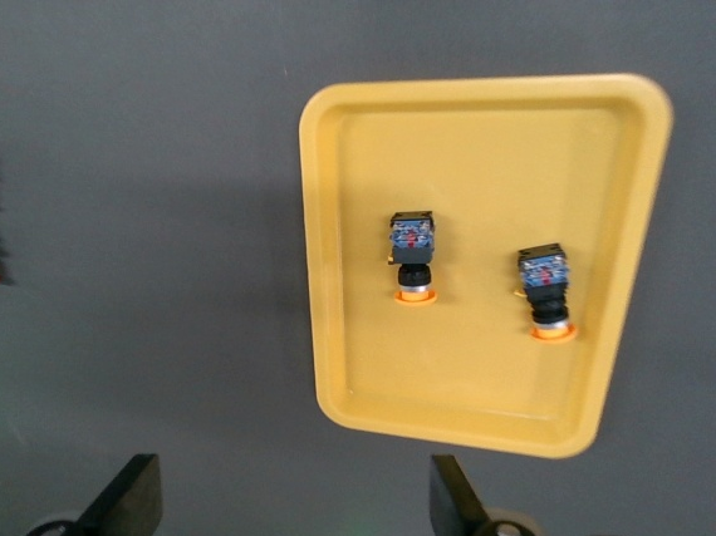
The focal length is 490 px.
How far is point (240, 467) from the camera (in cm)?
63.2
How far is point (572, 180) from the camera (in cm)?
38.0
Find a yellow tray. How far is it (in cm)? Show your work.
Pixel: (519, 162)
Opposite edges: (309, 275), (638, 263)
Apparent size = √((638 - 309)² + (275 - 263)²) = 329 px
Physical size ≈ 26.5 cm
Depth = focal length × physical size / apparent size = 490 × 26.5 / 329 = 39.5 cm
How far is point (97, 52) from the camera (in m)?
0.454
